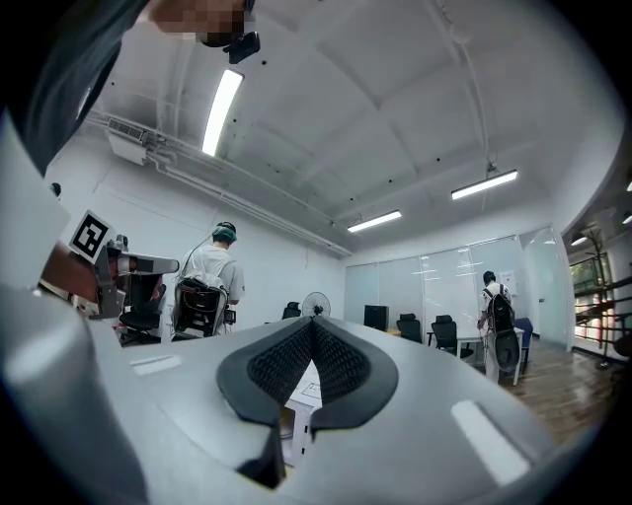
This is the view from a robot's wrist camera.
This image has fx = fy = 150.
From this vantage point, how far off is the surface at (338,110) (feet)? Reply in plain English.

6.2 ft, roughly.

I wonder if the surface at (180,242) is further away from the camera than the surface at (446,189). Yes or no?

no

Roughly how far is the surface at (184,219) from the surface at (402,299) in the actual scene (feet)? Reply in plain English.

About 17.0 ft, straight-line.

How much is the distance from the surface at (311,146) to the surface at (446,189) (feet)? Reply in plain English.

Around 10.5 ft, point to point.

